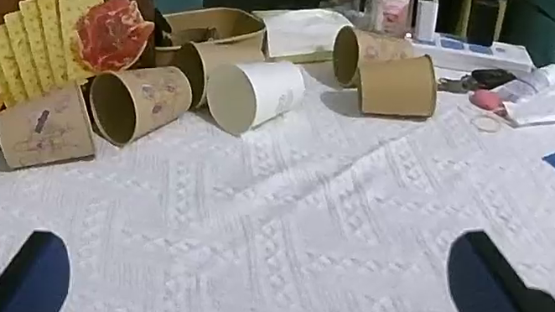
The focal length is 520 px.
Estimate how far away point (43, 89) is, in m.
0.478
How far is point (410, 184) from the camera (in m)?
0.448
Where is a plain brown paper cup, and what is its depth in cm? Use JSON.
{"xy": [129, 102], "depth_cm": 49.5}
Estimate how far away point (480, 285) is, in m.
0.096
